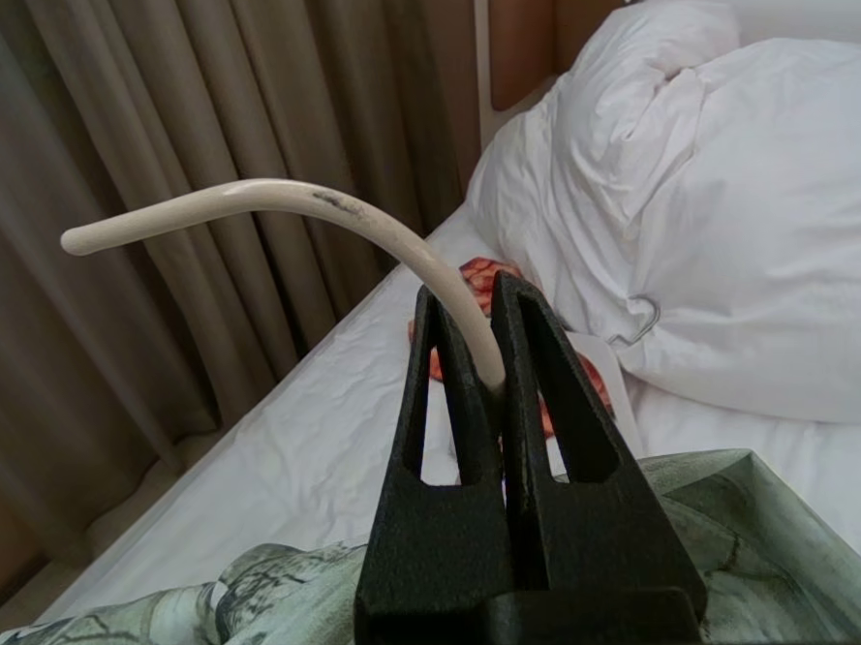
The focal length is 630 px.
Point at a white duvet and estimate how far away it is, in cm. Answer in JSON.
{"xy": [791, 185], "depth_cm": 82.3}
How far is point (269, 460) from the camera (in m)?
1.015
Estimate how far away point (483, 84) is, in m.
1.585
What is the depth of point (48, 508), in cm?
157.7
